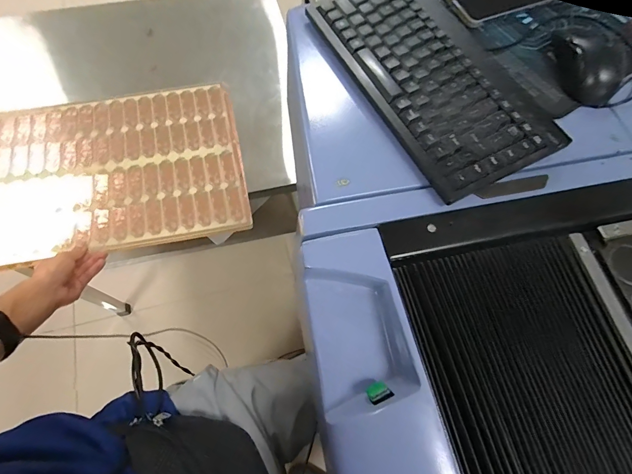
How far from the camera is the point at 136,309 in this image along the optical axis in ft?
3.83

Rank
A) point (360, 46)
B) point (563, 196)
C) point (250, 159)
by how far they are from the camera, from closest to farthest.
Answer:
point (563, 196) → point (360, 46) → point (250, 159)

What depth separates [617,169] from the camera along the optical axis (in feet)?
1.24

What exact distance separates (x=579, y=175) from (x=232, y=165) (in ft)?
1.78

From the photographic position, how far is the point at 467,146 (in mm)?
347

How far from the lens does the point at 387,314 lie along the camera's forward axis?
0.31 meters

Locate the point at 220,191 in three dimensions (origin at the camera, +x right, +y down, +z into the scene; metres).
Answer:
(-0.187, -0.086, 0.648)

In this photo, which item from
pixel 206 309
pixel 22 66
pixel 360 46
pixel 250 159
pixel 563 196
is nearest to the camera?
pixel 563 196

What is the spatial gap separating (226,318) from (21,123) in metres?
0.83

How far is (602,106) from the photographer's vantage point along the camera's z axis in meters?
0.41

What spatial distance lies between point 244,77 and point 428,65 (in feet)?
1.68

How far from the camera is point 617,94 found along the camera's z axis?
42.0cm

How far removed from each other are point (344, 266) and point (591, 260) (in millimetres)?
230

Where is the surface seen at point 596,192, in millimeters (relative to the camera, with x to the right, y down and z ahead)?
(284, -44, 363)

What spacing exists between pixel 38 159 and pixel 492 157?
2.547ft

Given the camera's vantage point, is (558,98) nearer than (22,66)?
Yes

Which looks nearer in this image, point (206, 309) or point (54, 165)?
point (54, 165)

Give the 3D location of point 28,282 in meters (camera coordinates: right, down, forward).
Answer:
(-0.401, 0.065, 0.443)

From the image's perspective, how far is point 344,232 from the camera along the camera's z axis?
1.061 ft

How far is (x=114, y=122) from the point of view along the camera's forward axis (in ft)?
2.28

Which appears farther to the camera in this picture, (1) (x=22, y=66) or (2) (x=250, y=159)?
(1) (x=22, y=66)

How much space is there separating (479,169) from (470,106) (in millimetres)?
77

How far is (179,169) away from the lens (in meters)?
0.66
